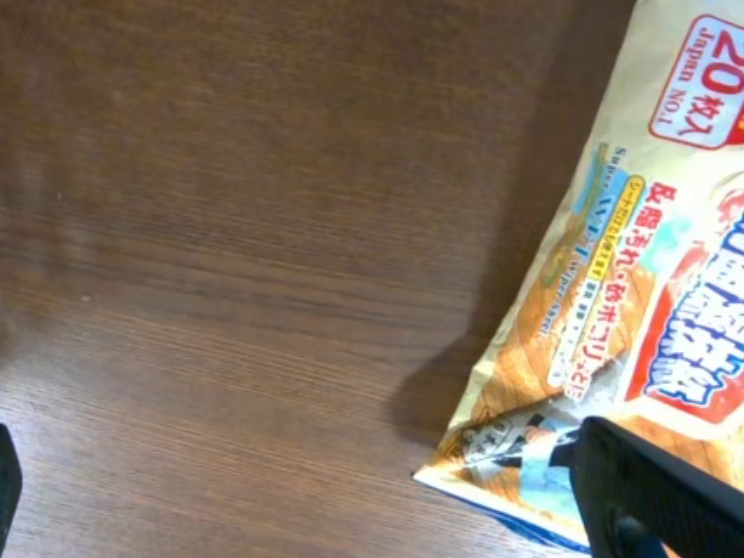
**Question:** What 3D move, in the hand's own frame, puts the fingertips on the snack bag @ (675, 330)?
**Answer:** 129 millimetres to the right, then 36 millimetres down, then 91 millimetres forward

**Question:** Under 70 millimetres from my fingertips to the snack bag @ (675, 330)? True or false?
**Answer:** false

